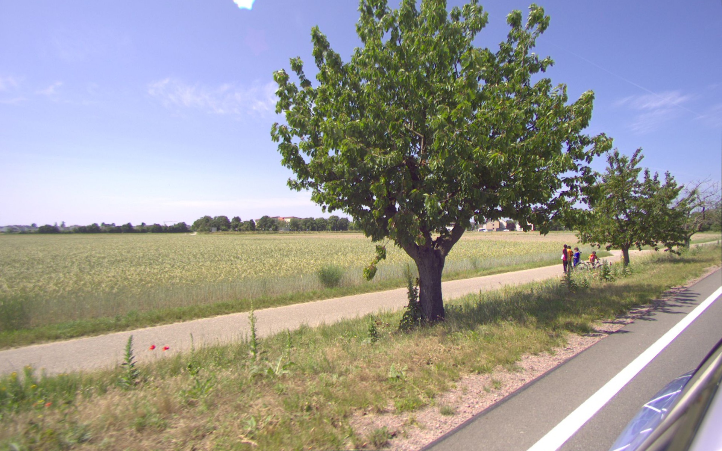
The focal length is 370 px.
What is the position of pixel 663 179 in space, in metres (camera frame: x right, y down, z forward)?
(14.05, -1.84, 17.09)

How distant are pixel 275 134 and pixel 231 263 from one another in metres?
8.83

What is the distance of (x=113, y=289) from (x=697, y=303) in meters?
13.8

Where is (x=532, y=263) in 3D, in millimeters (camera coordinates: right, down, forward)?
(11479, 2655, 24316)

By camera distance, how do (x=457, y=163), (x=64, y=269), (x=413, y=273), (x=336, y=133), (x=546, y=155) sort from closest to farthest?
1. (x=336, y=133)
2. (x=457, y=163)
3. (x=546, y=155)
4. (x=413, y=273)
5. (x=64, y=269)

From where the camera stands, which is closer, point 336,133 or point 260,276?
point 336,133

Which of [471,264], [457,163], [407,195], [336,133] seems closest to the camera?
[336,133]

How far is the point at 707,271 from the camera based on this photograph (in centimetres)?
1217

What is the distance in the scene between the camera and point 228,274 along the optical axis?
40.4 feet

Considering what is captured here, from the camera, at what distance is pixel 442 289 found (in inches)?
605

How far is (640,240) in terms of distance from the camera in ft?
58.5

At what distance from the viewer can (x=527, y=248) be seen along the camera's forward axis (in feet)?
88.9

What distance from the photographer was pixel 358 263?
16203 mm

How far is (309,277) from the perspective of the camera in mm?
14380

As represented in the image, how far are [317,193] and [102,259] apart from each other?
12804 millimetres

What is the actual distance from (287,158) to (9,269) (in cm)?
1113

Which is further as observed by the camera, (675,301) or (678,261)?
(678,261)

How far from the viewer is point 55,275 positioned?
11543 millimetres

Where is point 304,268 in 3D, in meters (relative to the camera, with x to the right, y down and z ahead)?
(-2.00, 1.77, 14.49)

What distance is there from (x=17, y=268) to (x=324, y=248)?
14142mm

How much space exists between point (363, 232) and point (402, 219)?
74 centimetres

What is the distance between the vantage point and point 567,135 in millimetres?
7832
